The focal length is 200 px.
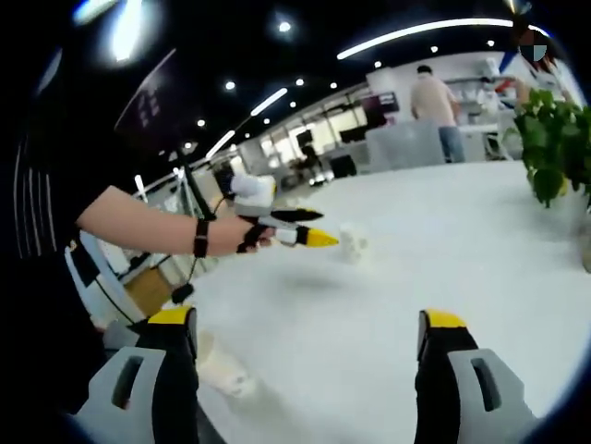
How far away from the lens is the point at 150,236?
24.3 cm

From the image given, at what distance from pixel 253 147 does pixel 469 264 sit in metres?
5.52

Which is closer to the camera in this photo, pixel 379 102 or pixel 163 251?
pixel 163 251

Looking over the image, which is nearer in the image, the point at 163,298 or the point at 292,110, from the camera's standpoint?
the point at 163,298

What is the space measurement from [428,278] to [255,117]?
564.2 centimetres

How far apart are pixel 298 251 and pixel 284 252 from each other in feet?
0.16

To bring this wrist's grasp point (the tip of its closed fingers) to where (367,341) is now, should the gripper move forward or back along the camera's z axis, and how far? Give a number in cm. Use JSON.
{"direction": "forward", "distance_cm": 10.5}

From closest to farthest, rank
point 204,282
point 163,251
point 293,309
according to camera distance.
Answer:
point 163,251
point 293,309
point 204,282

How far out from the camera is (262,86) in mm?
3295

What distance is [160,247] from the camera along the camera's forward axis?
25.9 cm

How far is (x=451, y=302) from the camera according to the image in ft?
0.72

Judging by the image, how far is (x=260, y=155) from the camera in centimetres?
509.6

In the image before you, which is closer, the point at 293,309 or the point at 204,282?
the point at 293,309

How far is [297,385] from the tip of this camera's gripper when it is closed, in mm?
178

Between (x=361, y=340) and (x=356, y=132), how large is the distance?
526.1 centimetres

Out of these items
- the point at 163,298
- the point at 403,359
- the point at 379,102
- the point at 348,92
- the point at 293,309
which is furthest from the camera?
the point at 348,92

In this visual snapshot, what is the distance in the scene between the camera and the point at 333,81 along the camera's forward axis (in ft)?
13.29

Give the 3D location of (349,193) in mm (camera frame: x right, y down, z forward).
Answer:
(204, -146, 892)

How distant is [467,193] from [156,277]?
2242 mm

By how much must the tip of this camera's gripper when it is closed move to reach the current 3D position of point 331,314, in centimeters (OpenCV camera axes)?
(3.2, 9.7, 18.0)

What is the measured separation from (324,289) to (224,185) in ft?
17.68

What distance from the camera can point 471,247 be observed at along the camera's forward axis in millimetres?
286

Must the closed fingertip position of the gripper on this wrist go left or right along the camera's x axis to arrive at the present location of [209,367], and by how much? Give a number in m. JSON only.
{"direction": "left", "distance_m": 0.119}

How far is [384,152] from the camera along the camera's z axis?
1.02m

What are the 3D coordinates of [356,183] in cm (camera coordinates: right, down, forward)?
(27.4, -22.3, 101.0)

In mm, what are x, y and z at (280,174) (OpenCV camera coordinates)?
(-705, -1411, 5296)

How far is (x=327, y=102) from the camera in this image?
4.77m
